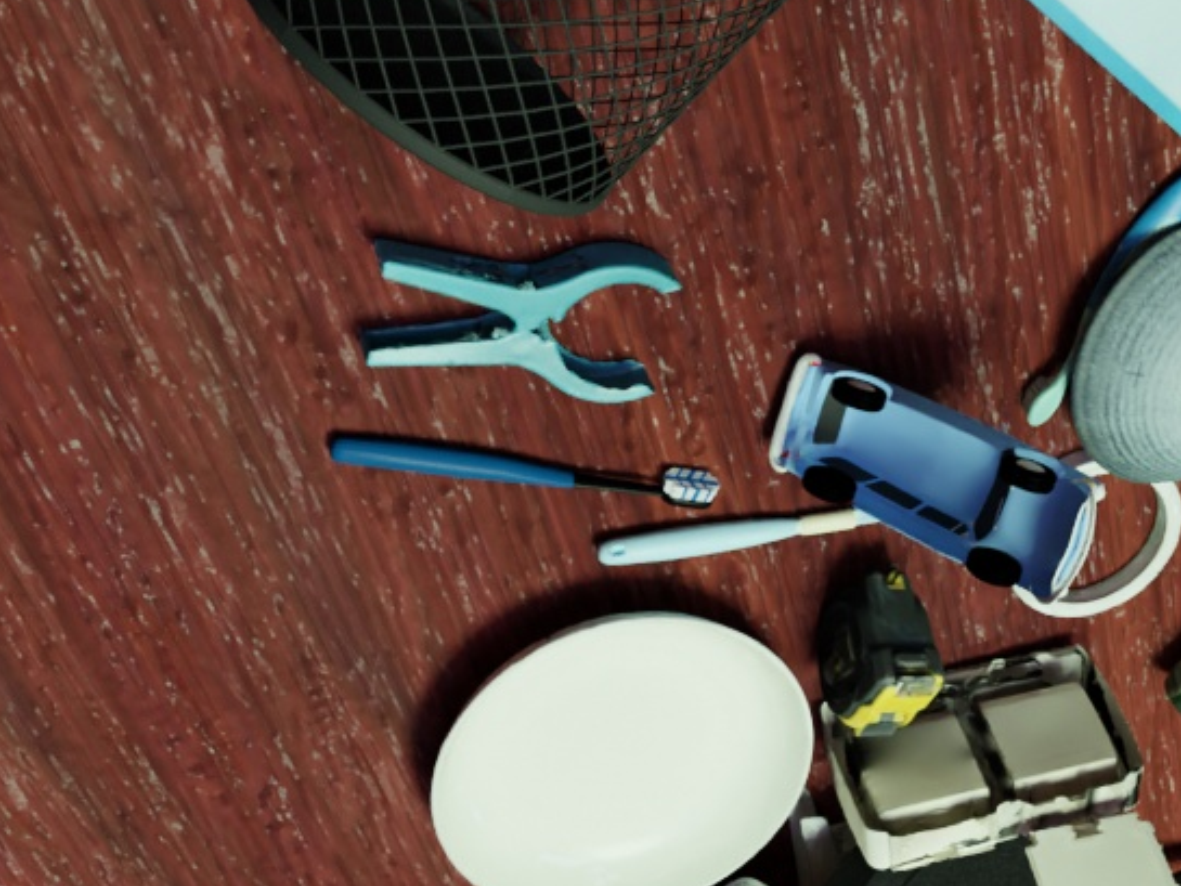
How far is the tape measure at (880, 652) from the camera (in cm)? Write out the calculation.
Opposite edges: (889, 567), (889, 734)
True span ≈ 7.8 cm
Span in pixels = 734 - 567 = 167 px
Focal length ≈ 1990 px
Depth = focal length × true span / span in pixels = 1990 × 7.8 / 167 = 92.9 cm
